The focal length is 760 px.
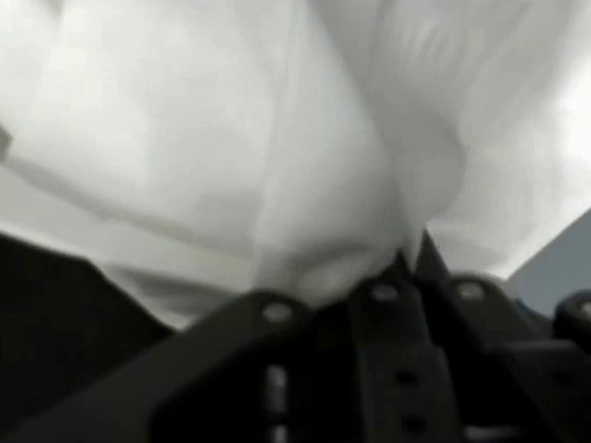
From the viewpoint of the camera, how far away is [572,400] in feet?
0.318

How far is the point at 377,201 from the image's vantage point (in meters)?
0.147

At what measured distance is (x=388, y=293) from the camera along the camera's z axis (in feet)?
0.425

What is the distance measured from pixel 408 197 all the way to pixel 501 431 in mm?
63

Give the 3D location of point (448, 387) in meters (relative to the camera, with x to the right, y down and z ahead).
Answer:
(0.019, 0.021, 0.098)

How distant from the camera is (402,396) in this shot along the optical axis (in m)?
0.096

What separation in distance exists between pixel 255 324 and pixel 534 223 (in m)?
0.084

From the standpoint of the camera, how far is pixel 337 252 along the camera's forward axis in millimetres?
146

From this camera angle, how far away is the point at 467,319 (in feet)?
0.403

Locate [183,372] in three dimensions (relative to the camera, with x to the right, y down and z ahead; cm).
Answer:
(-1.5, 2.1, 10.5)

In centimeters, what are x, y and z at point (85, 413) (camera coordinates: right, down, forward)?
(-2.7, 2.4, 9.7)

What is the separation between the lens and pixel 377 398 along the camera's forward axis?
9.6cm

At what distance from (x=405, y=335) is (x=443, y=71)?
7.3cm

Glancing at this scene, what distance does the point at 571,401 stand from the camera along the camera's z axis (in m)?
0.097

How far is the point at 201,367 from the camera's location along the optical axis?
107 mm
